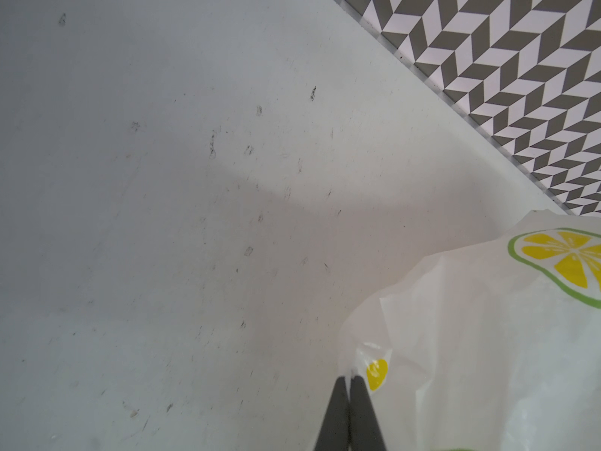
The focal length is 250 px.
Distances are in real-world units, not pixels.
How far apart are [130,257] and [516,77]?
1.303 ft

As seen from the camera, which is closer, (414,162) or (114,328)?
(114,328)

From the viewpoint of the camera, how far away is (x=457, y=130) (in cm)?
30.7

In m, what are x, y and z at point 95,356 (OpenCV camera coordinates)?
(-0.103, 0.063, 0.141)

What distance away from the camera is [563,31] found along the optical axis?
21.8cm

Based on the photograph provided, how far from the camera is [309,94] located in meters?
0.230

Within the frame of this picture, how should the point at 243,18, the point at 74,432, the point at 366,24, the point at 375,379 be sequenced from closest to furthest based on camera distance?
1. the point at 375,379
2. the point at 74,432
3. the point at 243,18
4. the point at 366,24

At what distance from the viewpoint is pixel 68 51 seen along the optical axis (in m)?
0.172

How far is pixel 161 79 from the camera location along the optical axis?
0.186 meters

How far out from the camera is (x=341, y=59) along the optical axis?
0.253 metres

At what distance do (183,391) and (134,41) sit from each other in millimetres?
206

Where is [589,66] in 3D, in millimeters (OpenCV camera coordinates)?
(297, -155, 229)

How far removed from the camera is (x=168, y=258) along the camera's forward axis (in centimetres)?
16.2

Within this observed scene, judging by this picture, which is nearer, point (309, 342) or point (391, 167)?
point (309, 342)

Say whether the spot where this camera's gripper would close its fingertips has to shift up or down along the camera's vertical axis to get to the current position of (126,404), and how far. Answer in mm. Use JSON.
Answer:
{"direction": "down", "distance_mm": 32}

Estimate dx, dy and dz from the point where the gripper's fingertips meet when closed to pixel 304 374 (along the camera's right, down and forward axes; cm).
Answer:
(-0.9, 4.2, 8.2)

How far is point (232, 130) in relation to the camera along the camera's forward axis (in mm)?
196

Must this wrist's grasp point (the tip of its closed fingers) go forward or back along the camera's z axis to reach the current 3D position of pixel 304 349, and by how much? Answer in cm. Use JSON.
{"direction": "forward", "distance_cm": 8.6}

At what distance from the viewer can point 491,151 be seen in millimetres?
317

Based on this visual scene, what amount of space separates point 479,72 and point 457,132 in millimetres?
63

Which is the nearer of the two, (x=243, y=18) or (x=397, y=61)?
(x=243, y=18)

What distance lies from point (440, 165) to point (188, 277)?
10.90 inches

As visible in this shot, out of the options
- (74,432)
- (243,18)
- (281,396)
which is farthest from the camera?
(243,18)

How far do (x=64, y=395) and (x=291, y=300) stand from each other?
0.120 meters

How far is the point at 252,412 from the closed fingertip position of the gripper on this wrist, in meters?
0.095

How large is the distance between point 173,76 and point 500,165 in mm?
388

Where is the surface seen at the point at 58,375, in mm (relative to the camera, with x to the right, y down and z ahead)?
(-115, 68, 135)
